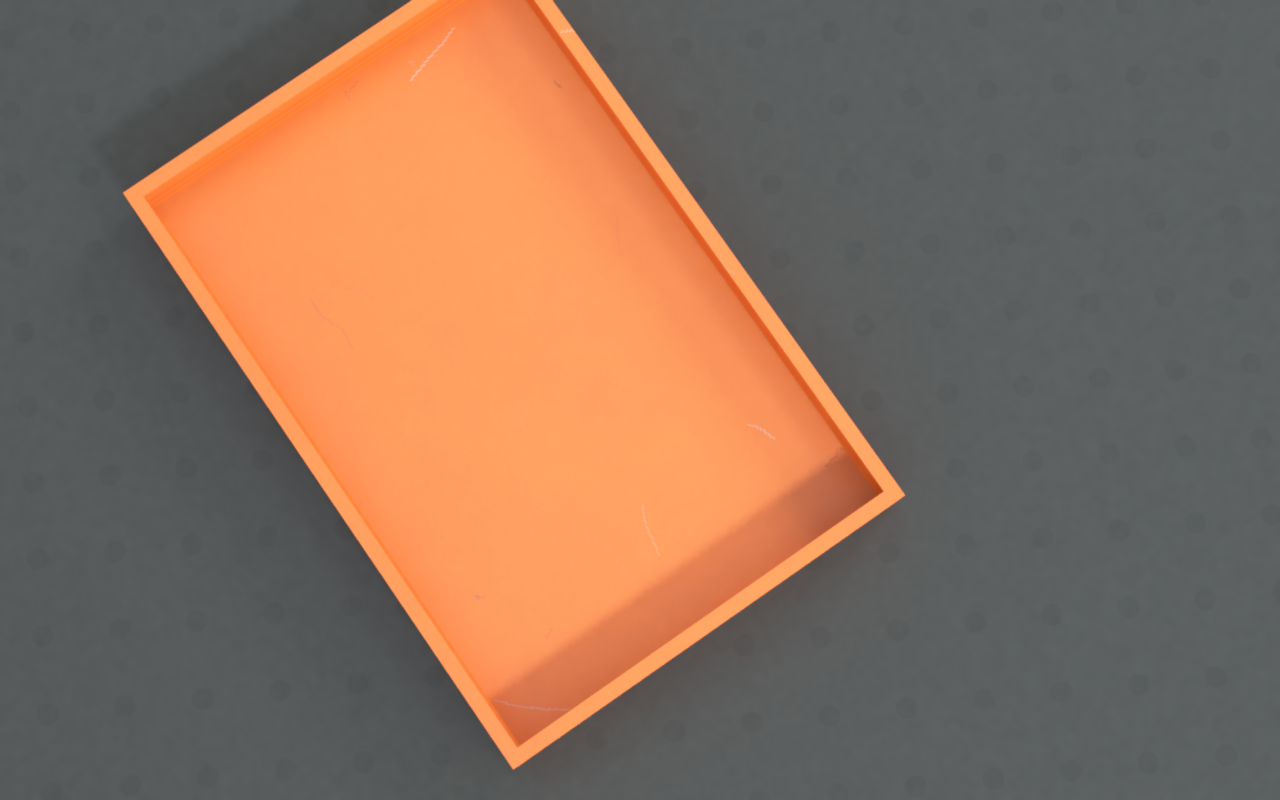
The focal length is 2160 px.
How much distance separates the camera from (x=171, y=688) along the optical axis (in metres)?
0.324

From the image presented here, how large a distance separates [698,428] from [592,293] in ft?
0.086

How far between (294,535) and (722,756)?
72mm

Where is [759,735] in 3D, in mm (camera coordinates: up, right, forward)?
(-50, 18, 323)

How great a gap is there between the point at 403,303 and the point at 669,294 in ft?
0.133

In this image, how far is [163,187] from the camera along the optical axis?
0.325 m

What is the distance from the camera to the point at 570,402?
32.6cm

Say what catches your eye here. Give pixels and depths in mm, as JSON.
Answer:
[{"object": "tray", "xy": [513, 355], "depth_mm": 327}]

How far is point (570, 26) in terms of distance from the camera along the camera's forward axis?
326 millimetres

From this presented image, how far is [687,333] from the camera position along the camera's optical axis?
1.075 feet

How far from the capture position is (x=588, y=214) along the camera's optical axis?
33.0cm

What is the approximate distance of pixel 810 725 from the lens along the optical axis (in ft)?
1.059

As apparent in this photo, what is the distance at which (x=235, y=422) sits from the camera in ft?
1.080

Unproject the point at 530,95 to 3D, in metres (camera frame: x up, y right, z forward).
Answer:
(0.047, -0.017, 0.333)

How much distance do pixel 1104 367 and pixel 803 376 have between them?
4.8 centimetres
